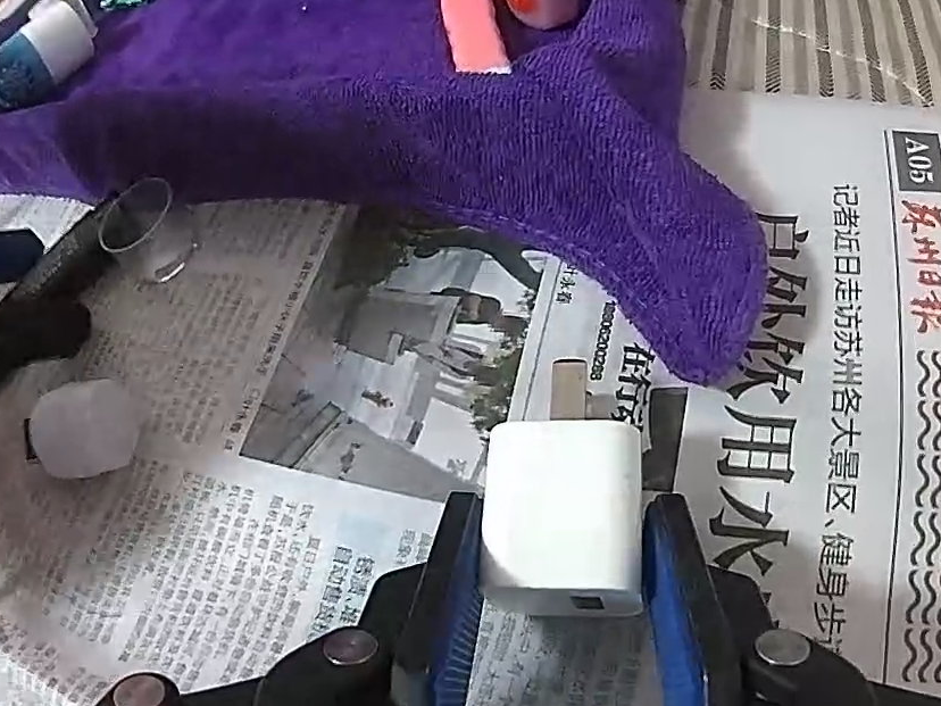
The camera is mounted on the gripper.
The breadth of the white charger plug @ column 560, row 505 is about 24 millimeters.
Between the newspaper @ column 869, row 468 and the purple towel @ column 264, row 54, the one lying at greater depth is the purple towel.
